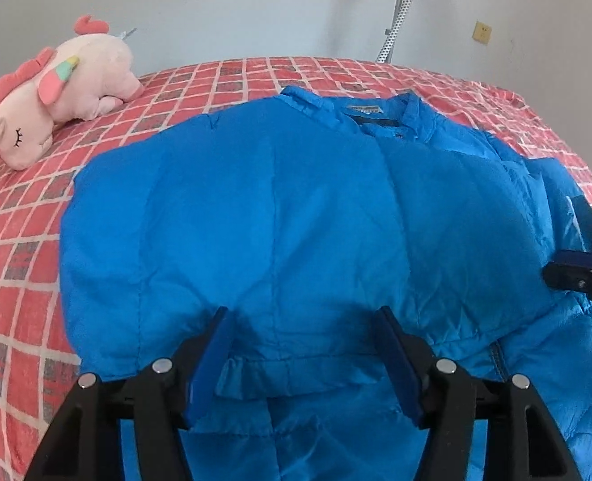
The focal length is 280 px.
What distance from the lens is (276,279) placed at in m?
0.118

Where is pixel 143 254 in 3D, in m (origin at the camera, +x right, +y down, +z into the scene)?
(-0.073, 0.006, 0.118)

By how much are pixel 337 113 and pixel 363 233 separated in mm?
166

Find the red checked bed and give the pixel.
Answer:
[11, 266]

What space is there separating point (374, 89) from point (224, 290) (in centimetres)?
36.7

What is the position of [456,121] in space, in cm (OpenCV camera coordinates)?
(21.8, -16.4, 30.8)

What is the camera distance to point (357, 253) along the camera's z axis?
12.6cm

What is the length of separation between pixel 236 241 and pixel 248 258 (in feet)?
0.033

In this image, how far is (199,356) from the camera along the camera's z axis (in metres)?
0.078

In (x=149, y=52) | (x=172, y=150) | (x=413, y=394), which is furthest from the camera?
(x=149, y=52)

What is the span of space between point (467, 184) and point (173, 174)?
0.180 m

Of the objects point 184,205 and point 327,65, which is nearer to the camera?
point 184,205

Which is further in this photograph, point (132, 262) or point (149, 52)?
point (149, 52)

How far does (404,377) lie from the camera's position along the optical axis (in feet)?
0.245

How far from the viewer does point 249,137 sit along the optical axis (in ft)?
0.557

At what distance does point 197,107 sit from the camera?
0.301m

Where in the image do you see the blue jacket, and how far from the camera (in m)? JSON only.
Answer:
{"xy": [302, 221], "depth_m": 0.132}

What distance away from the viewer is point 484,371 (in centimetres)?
10.8

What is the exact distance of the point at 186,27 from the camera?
648mm
